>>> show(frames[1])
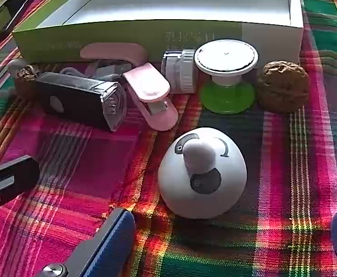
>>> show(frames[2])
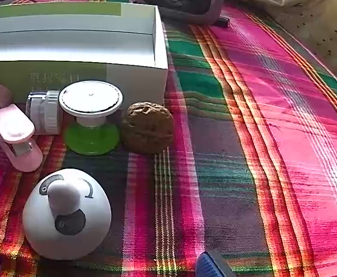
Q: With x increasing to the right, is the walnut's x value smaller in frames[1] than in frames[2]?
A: no
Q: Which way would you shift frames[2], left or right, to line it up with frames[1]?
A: right
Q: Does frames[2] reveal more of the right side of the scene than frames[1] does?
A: yes
